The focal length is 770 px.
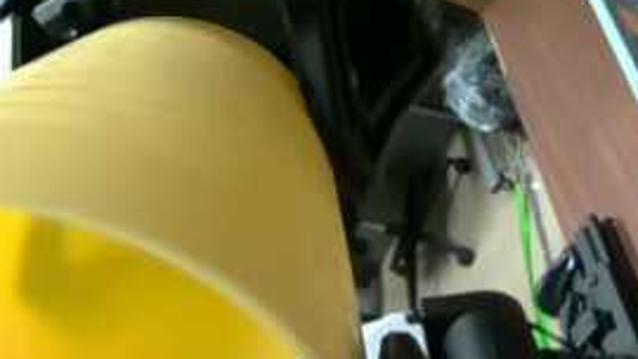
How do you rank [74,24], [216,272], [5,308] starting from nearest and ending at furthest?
1. [216,272]
2. [5,308]
3. [74,24]

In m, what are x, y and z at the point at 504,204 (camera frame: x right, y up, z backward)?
(0.568, -0.073, -2.331)

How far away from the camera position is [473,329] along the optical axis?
1.448 ft

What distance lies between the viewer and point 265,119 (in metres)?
0.108

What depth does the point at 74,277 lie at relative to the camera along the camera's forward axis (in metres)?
0.128

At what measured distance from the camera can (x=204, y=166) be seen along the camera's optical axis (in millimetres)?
84

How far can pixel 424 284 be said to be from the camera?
276.6cm

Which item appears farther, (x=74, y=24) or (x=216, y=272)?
(x=74, y=24)

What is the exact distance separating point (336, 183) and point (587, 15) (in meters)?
0.612

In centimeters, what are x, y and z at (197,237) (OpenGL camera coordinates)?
(-1.1, -0.5, -7.1)

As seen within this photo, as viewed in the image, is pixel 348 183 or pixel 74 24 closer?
pixel 348 183

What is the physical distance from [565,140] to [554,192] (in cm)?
4.7

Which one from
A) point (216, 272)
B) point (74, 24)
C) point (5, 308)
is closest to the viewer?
point (216, 272)

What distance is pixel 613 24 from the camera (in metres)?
0.442

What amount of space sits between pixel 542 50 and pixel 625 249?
0.258 metres

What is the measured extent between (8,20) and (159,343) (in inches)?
3.95

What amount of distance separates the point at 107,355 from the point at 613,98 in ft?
1.856

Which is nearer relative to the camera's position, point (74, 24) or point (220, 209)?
point (220, 209)

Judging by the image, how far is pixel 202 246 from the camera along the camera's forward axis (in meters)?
0.070

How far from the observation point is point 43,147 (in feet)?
0.247

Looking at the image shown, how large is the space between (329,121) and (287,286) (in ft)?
0.194

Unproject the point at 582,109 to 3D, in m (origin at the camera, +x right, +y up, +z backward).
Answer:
(0.231, 0.061, -0.655)

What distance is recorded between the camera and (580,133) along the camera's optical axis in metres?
0.653
